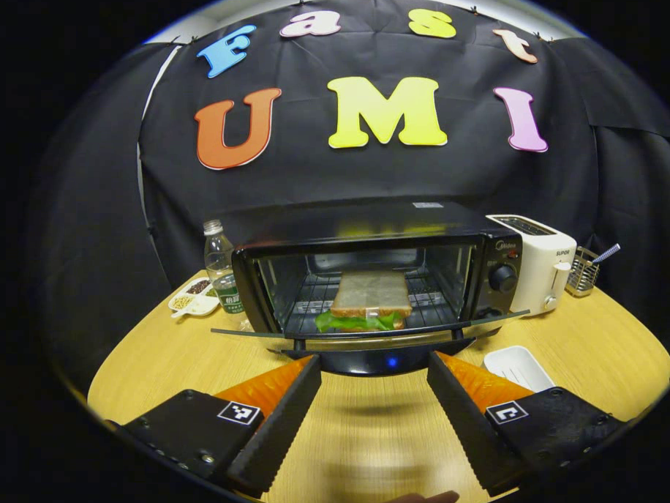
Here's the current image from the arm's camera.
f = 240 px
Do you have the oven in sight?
yes
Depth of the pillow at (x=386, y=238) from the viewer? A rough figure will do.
I'd need a view that shows the pillow, and this one doesn't.
